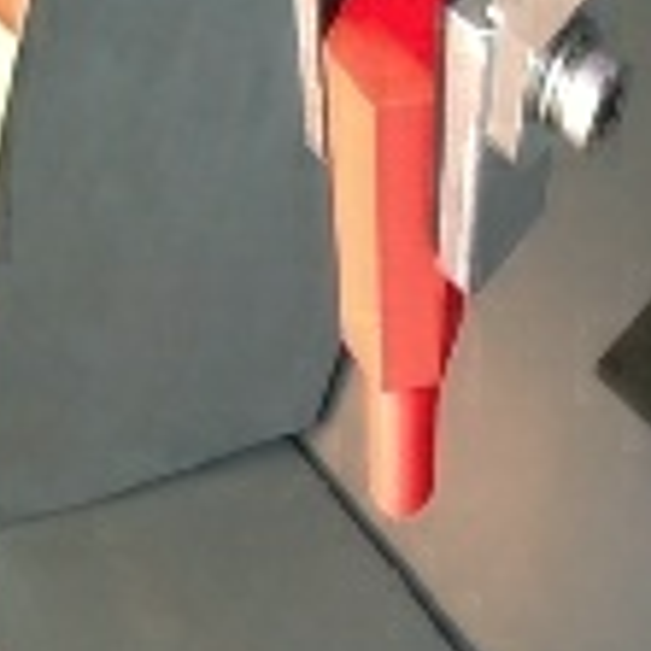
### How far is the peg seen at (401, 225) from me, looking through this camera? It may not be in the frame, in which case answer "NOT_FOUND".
0.141 m

